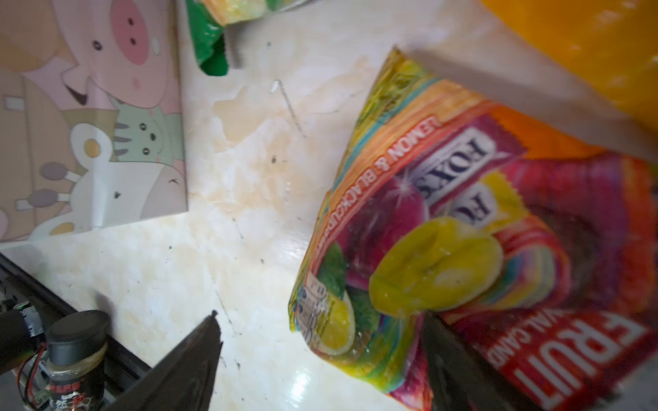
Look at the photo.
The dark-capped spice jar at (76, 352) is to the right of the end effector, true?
No
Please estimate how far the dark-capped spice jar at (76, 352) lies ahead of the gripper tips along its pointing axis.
0.067 m
